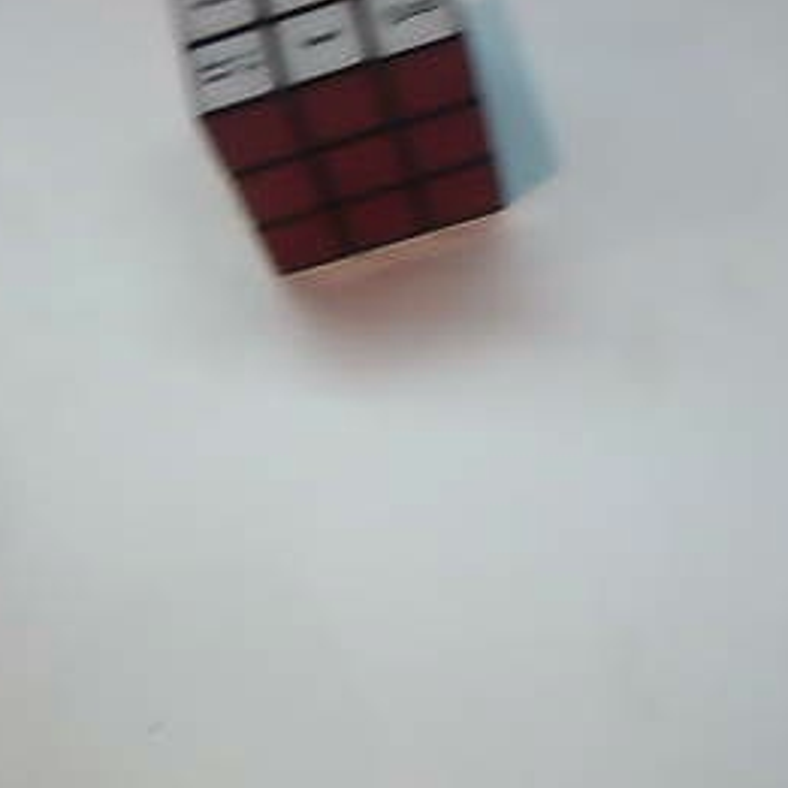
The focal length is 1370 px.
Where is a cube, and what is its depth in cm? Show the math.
Pixel: (324, 46)
Opposite edges: (193, 103), (462, 23)
Span in the image = sqrt((462 - 193)**2 + (103 - 23)**2) = 281 px
True span ~ 5.5 cm
Distance from the camera = focal length * true span / span in the image = 1370 * 5.5 / 281 = 26.8 cm
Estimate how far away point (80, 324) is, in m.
0.331
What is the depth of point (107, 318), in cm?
33.0
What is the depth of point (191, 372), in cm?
31.9
